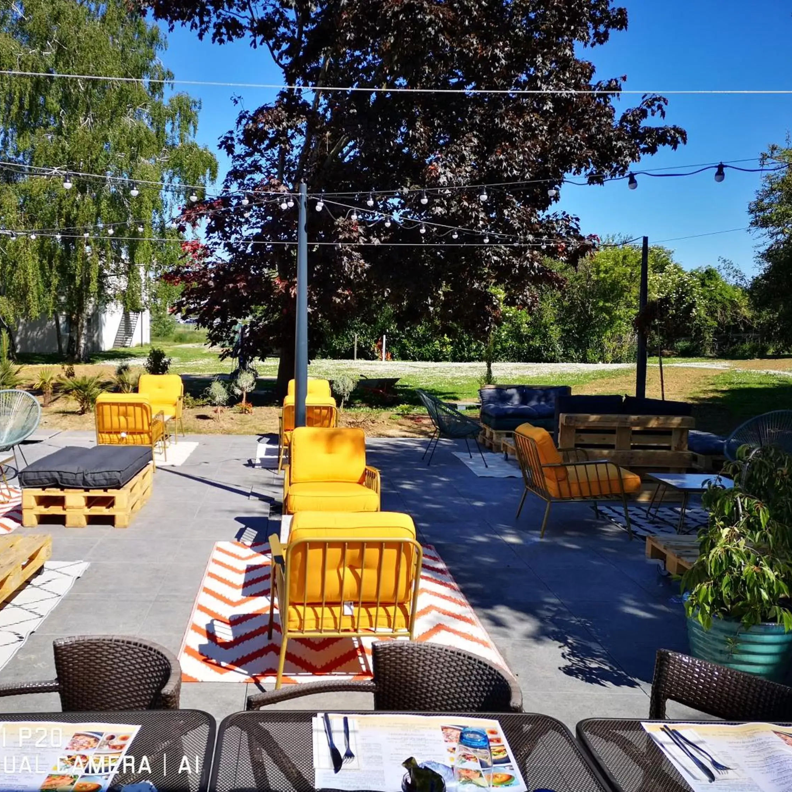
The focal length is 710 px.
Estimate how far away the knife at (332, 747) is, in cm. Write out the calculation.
Edges: (325, 713), (339, 771)
Real span across the view ~ 14.4 cm
Apparent span = sqrt((339 - 325)**2 + (771 - 713)**2) = 60 px
Distance = focal length * real span / apparent span = 710 * 14.4 / 60 = 170.4 cm
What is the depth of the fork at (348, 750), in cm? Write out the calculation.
Edges: (347, 716), (348, 763)
Real span across the view ~ 11.2 cm
Apparent span = sqrt((348 - 347)**2 + (763 - 716)**2) = 47 px
Distance = focal length * real span / apparent span = 710 * 11.2 / 47 = 169.2 cm
